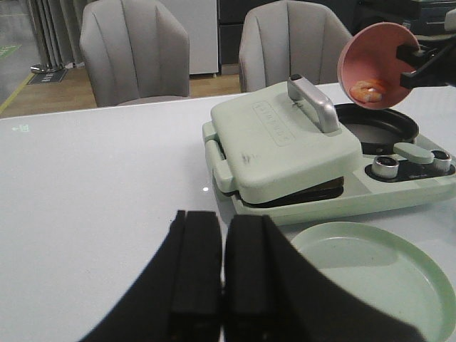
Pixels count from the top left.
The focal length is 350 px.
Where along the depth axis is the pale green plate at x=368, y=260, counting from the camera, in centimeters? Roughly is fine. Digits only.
43
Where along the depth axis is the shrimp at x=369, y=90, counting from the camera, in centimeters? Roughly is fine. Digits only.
59
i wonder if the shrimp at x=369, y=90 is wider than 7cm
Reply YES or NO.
NO
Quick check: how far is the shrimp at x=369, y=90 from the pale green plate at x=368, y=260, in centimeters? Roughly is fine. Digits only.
30
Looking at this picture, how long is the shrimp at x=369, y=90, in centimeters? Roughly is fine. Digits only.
6
